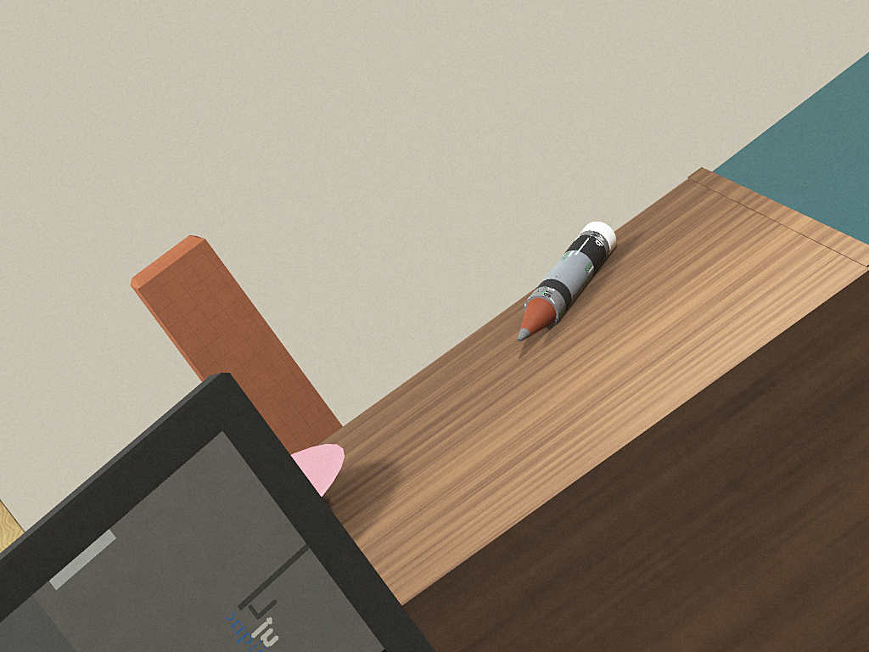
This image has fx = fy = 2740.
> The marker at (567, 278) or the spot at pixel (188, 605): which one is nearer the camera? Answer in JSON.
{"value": "spot at pixel (188, 605)"}
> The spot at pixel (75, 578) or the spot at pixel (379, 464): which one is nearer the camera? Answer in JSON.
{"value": "spot at pixel (75, 578)"}
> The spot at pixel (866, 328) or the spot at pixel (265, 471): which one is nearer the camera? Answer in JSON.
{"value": "spot at pixel (265, 471)"}
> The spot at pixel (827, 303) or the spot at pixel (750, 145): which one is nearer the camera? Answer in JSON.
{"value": "spot at pixel (827, 303)"}
